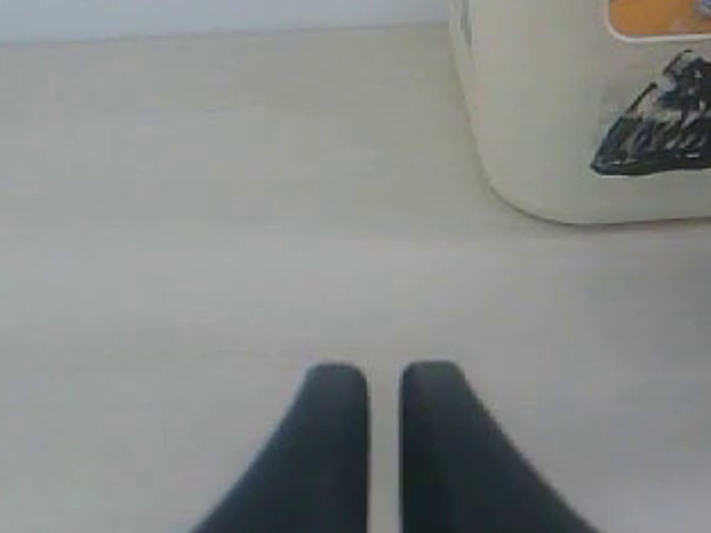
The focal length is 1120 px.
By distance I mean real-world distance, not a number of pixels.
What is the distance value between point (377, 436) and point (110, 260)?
39.4 centimetres

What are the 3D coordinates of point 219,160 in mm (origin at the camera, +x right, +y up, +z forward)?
(-67, 52, 551)

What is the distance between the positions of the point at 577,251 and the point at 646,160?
47 mm

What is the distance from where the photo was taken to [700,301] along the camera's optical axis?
17.04 inches

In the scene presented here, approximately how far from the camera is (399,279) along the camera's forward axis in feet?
1.51

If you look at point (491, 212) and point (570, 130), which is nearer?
point (570, 130)

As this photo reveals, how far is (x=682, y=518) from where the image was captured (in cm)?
34.7

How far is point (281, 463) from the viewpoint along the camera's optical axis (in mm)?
93

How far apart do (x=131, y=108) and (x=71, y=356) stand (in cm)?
21.0

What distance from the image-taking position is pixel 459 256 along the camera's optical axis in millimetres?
470

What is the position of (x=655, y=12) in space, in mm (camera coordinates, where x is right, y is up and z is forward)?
(116, 98, 426)

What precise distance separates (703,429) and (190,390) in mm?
179

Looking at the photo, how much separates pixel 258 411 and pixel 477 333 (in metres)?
0.09

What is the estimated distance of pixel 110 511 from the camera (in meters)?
0.37

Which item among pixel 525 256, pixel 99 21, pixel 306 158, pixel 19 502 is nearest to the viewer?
pixel 19 502

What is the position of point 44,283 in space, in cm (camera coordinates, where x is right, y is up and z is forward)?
(-12.9, -0.7, 47.2)

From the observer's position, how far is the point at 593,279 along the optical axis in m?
0.45

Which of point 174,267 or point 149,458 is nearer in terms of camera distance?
point 149,458

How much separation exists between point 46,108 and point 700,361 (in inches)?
14.82

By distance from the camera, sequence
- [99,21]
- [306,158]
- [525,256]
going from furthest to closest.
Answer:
1. [99,21]
2. [306,158]
3. [525,256]

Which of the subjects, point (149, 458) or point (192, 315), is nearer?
point (149, 458)

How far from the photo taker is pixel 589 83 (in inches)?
17.01

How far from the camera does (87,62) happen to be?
0.66m
